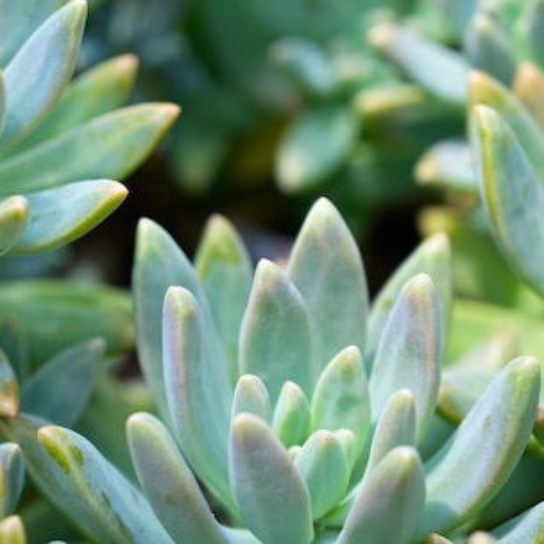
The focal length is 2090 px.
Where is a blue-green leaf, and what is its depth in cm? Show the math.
Position in the image: (195, 389)
Endpoints: (176, 287), (219, 498)
Size in pixels = √((219 − 176)² + (498 − 287)²) = 215 px
True size ≈ 3.7 cm
Distance from the camera = focal length × true size / size in pixels = 2090 × 3.7 / 215 = 36.0 cm
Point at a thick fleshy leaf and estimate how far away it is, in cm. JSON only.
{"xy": [74, 153], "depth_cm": 38.8}
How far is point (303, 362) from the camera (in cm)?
36.6
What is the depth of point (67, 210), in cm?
36.2
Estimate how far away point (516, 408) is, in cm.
34.1
